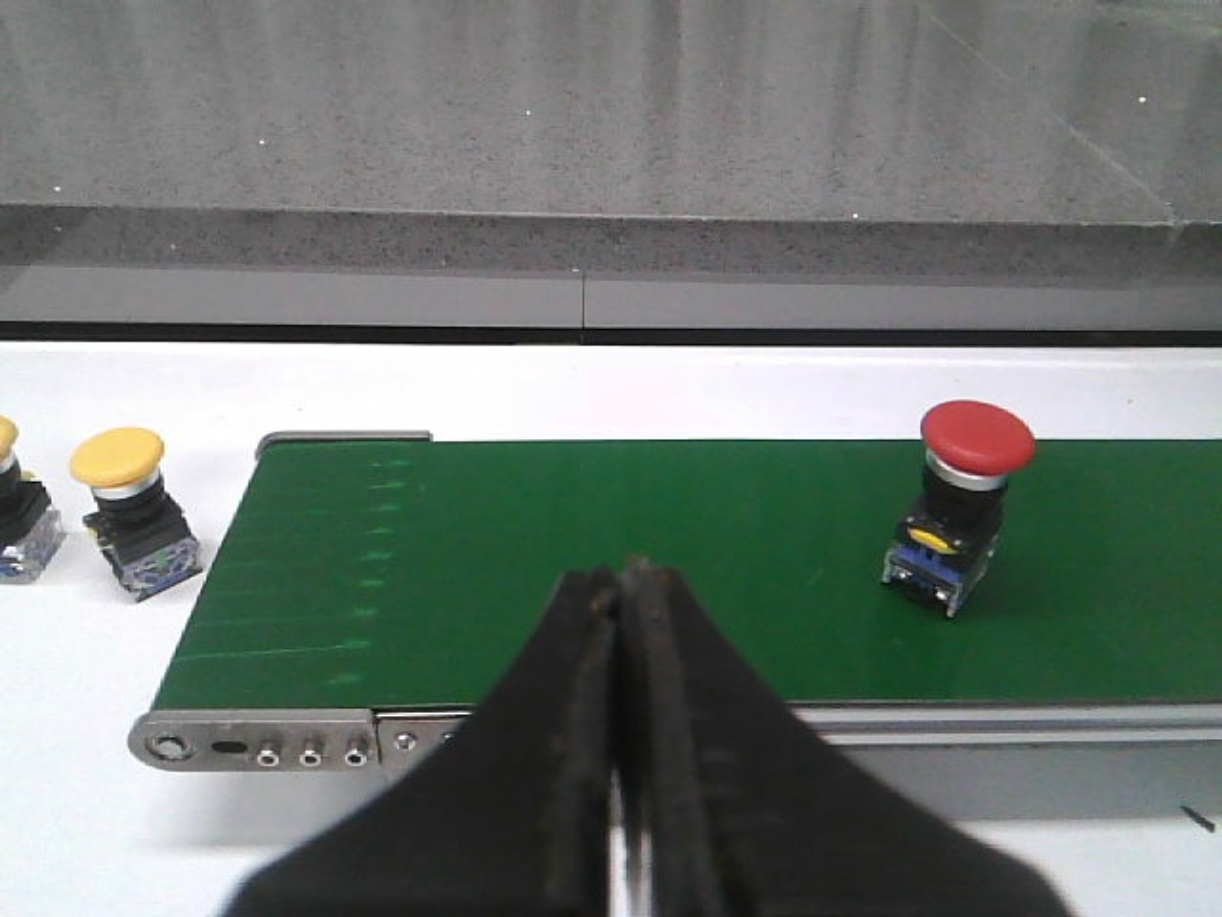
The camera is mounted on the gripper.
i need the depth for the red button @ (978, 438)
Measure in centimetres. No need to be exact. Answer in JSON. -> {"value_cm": 34}
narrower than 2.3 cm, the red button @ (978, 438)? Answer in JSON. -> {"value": false}
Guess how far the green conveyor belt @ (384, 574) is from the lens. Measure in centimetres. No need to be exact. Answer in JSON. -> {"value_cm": 37}
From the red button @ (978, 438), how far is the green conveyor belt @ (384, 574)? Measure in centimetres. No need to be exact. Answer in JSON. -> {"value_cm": 23}
